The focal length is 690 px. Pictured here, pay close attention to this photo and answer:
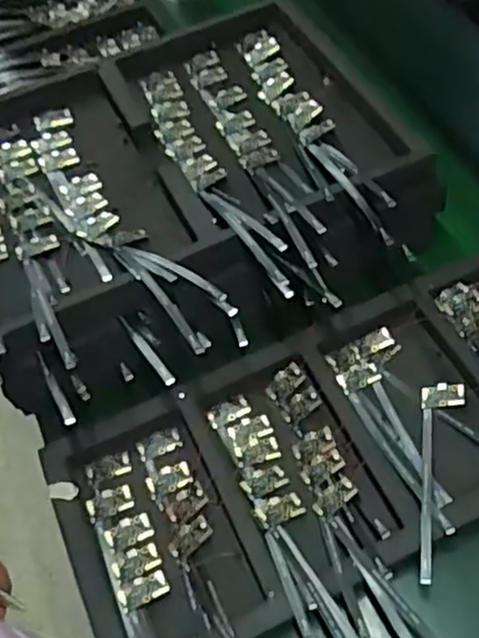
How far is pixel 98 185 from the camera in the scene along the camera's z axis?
0.688 m

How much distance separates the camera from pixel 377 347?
625mm

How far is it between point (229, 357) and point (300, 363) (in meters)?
0.065

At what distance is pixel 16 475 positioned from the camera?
4.949ft

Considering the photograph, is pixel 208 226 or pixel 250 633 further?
pixel 208 226

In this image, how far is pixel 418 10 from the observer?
1222 mm

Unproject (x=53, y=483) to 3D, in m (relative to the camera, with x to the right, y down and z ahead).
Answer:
(-0.148, 0.136, 0.570)

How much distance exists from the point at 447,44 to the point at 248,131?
690 mm

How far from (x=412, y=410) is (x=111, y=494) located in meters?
0.266

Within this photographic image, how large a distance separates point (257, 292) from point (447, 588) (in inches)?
11.78

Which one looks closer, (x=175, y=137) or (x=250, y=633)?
(x=250, y=633)

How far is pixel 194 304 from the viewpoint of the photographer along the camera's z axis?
0.604 meters

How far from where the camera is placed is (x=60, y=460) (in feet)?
1.936

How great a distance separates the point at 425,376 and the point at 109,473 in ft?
0.942

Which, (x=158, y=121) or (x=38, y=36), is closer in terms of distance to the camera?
(x=158, y=121)

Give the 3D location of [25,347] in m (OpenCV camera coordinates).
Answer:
(-0.173, 0.027, 0.593)

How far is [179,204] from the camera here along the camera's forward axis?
0.644 metres

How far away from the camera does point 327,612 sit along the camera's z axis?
47.3 cm

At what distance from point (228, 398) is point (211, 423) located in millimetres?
28

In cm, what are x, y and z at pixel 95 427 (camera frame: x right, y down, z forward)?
(-12.0, 9.5, 60.0)

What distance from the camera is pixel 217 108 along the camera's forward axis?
0.732 m

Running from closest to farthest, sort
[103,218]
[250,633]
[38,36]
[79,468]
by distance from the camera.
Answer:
1. [250,633]
2. [79,468]
3. [103,218]
4. [38,36]

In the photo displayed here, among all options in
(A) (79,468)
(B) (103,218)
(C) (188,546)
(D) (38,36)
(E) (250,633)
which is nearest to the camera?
(E) (250,633)
